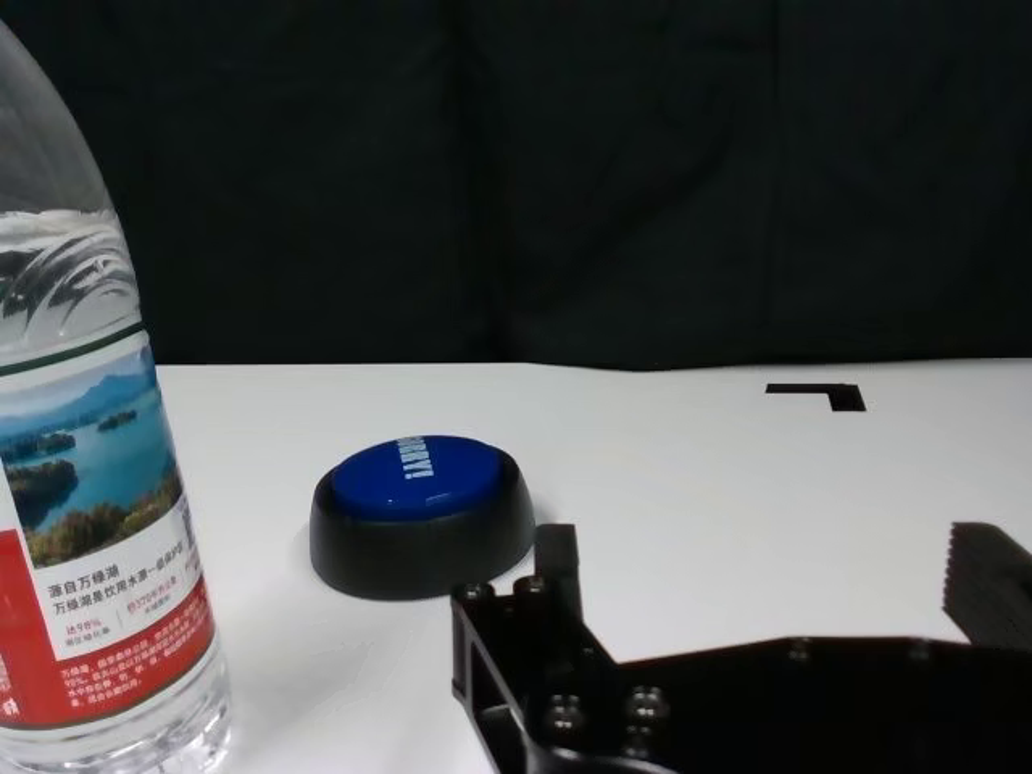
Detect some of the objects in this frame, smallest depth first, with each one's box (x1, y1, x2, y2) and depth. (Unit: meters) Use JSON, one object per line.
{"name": "clear plastic water bottle", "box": [0, 23, 229, 774], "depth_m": 0.236}
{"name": "blue push button", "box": [331, 435, 503, 522], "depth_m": 0.354}

